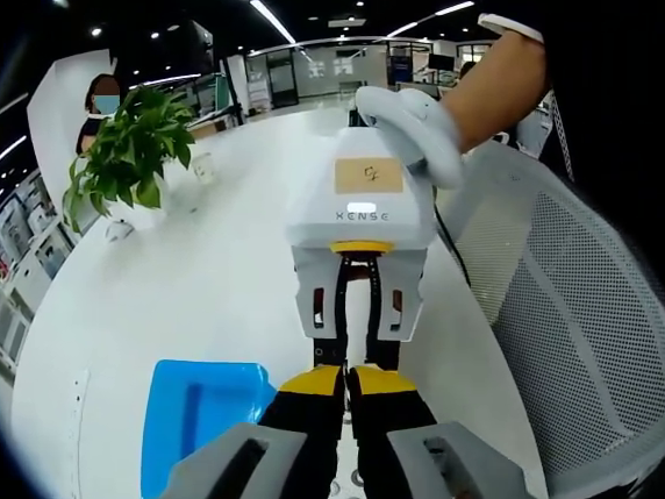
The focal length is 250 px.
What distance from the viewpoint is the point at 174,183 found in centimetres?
72.6

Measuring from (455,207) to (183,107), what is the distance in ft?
2.02

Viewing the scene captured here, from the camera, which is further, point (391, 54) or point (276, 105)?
point (276, 105)

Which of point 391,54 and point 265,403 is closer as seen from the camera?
point 265,403

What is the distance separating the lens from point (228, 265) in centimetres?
35.1

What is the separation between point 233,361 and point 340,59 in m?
6.04

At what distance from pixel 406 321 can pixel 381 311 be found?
0.058ft

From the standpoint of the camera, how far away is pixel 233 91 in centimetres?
132.3

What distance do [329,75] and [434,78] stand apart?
2.33 metres

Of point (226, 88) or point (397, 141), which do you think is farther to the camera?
point (226, 88)

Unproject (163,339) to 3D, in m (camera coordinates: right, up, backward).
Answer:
(-0.228, -0.117, -0.255)

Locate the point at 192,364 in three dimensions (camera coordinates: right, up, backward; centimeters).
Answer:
(-12.6, -10.1, -17.6)

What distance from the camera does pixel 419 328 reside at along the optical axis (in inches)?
9.26

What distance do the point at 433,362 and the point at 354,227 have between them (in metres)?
0.18

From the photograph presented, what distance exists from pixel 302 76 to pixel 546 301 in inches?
240.07

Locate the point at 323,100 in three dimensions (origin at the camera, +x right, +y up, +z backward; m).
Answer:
(-0.246, 3.474, -4.988)

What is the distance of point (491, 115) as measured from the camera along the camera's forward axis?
16.1 cm

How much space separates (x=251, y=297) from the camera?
0.978 feet

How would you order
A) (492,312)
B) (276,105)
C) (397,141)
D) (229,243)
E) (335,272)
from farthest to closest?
1. (276,105)
2. (229,243)
3. (492,312)
4. (335,272)
5. (397,141)

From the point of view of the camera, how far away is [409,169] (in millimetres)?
96

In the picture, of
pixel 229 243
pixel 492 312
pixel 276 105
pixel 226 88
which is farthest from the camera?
pixel 276 105

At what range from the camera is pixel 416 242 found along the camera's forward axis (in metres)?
0.10

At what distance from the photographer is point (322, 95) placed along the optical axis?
4963 mm
